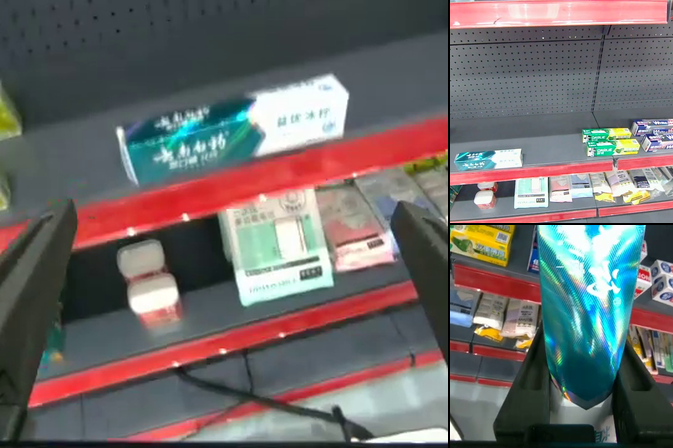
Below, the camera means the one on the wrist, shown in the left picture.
How long would the matching teal box at (232, 125) be if I held it up to a ruler? In centimeters, please. Reply in plain English.
Roughly 22.2 centimetres.
Width across the matching teal box at (232, 125), please. In centimeters, please. Reply in plain English.
Probably around 5.9 centimetres.
